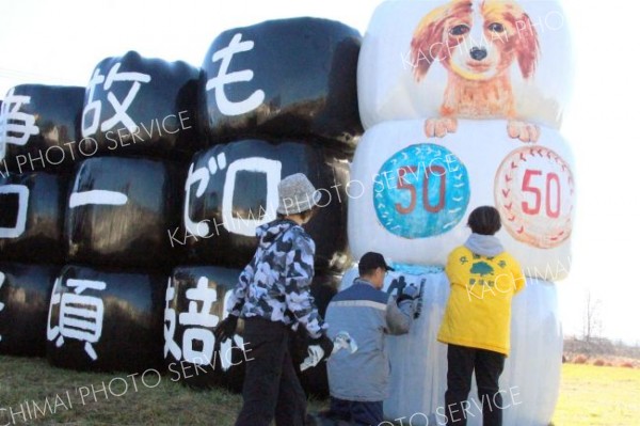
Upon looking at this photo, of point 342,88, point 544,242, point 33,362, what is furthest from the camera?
point 33,362

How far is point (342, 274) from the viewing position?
162 inches

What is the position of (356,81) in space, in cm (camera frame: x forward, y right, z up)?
(406, 22, 77)

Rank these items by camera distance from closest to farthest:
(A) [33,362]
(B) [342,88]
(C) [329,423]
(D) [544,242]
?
(C) [329,423] → (D) [544,242] → (B) [342,88] → (A) [33,362]

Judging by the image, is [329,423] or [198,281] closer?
[329,423]

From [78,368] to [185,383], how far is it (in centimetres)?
85

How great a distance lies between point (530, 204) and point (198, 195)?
1.86m

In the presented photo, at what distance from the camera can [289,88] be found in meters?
3.91

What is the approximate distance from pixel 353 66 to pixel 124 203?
1671 mm

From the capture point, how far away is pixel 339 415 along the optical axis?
293cm

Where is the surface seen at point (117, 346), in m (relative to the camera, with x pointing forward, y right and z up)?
(4.30, -1.26, -0.83)

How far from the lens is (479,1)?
3568mm

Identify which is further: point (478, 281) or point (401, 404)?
point (401, 404)

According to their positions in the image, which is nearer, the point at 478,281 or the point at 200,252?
the point at 478,281

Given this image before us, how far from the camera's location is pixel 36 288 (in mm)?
4973

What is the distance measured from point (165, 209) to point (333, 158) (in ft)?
3.86

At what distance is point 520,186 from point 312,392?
1.60 metres

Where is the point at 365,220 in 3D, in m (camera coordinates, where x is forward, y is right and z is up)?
(3.63, 0.24, -0.04)

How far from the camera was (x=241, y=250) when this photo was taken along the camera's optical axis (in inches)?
153

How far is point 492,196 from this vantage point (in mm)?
3365

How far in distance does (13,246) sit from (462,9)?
356 centimetres

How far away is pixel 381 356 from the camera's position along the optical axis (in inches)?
115

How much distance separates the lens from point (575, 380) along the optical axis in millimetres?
5762
